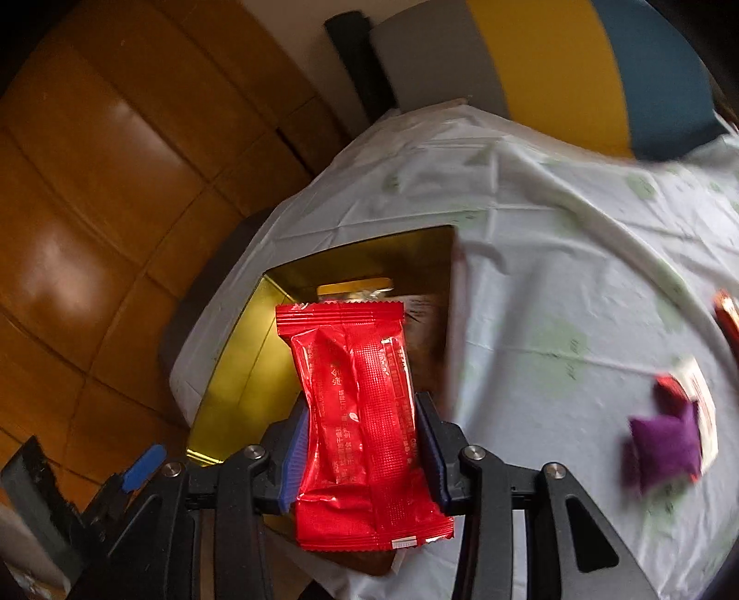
Prompt: Find the depth of the red snack packet near <355, 416>. Round it.
Response: about 4 in

Prompt: Find the depth of the point at <343, 363>. Round it.
Response: about 4 in

Prompt: Find the depth of the point at <456, 184>. Round it.
Response: about 13 in

Prompt: Find the depth of the point at <312, 141>. Round it.
Response: about 43 in

Prompt: Find the depth of the point at <315, 405>. Round it.
Response: about 4 in

Prompt: Find the depth of the point at <319, 413>. Round it.
Response: about 4 in

